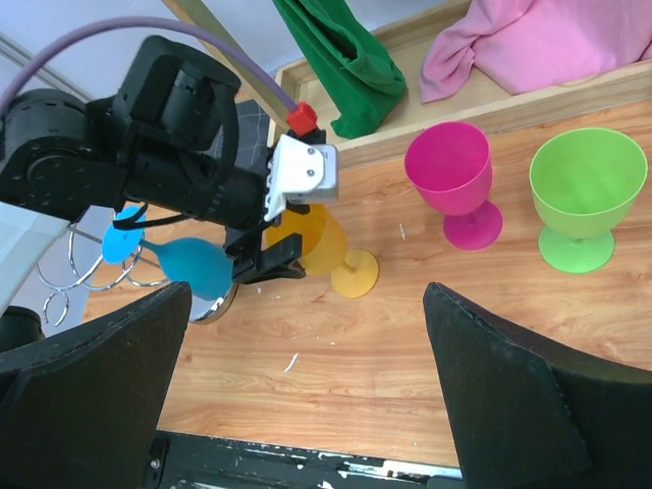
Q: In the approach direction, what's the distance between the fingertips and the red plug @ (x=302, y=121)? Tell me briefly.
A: It's 181 millimeters.
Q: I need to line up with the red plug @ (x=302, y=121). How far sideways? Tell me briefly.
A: 10 millimeters to the left.
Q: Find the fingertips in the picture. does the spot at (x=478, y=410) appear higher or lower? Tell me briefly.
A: In the picture, the spot at (x=478, y=410) appears lower than the fingertips.
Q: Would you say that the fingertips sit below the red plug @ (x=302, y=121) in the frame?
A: Yes.
